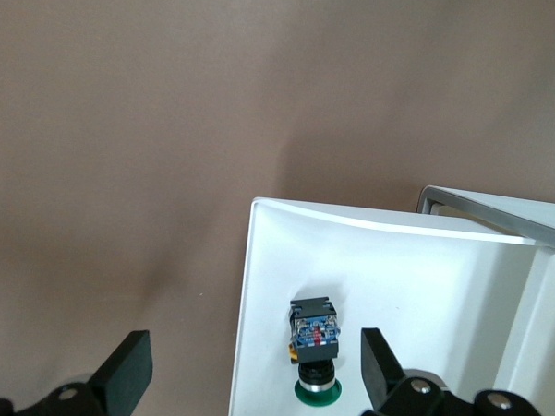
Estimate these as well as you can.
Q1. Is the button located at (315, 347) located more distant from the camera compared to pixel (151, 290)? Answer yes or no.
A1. no

